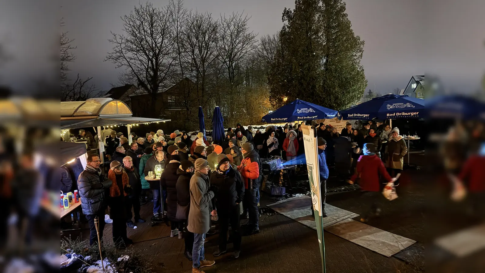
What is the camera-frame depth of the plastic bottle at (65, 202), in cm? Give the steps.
Edge pixels: (65, 194), (66, 208)
Physical span across the line of sight ≈ 28.5 cm
Apparent span = sqrt((66 - 65)^2 + (208 - 194)^2) = 14 px
Focal length ≈ 240 px
Distance = focal length * physical span / apparent span = 240 * 28.5 / 14 = 488.6 cm
